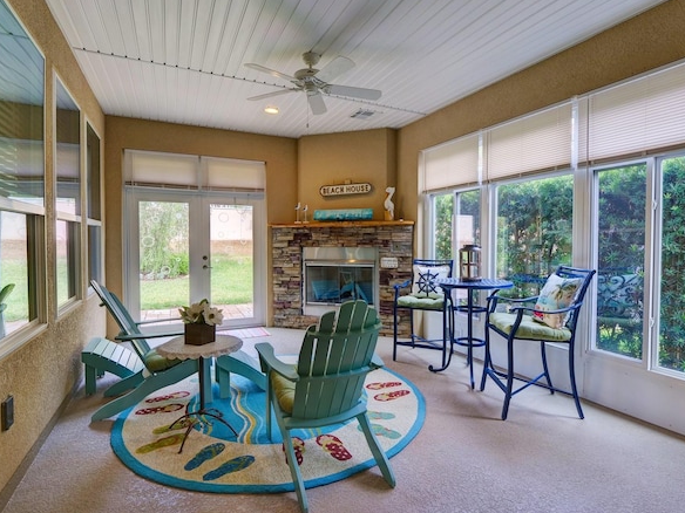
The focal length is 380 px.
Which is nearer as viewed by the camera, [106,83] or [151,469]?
[151,469]

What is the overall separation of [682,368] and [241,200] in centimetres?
502

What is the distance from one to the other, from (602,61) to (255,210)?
436 centimetres

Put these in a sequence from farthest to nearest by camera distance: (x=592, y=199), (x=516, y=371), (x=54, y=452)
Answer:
(x=516, y=371) > (x=592, y=199) > (x=54, y=452)

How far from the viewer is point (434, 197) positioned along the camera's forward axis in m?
4.75

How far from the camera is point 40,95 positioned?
2.39 m

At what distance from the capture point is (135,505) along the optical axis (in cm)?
186

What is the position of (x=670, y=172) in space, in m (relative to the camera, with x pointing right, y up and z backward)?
(2.22, 0.57, -2.50)

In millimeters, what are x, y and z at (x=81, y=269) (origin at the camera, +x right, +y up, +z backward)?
(-2381, -121, -3515)

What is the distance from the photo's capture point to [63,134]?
2968 mm

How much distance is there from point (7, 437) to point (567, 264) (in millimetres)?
3862

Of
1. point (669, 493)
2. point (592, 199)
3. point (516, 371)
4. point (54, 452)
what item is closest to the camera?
point (669, 493)

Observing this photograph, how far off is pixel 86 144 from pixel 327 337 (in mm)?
3347

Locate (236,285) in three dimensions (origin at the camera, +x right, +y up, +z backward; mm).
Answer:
(-1532, -413, -5527)

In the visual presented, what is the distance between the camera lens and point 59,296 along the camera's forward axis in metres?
2.84

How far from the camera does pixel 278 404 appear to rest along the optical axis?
2127mm

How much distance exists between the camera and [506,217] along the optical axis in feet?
12.5

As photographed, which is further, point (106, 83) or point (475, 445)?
point (106, 83)

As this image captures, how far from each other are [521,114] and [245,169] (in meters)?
3.69

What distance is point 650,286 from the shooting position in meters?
2.59

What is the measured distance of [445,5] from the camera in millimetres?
2439

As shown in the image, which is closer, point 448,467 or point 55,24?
point 448,467

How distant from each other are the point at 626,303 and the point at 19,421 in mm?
3940
